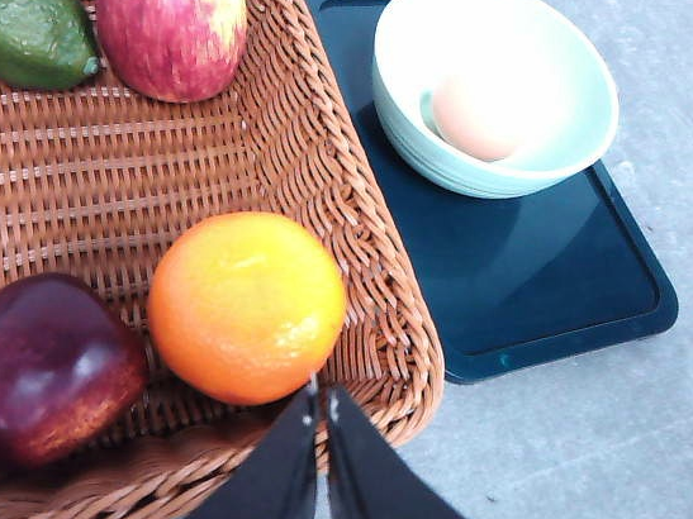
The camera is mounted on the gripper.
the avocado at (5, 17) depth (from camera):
25.0 centimeters.
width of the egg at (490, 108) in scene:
7.0 centimeters.
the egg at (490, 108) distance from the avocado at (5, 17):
26.8 centimeters.
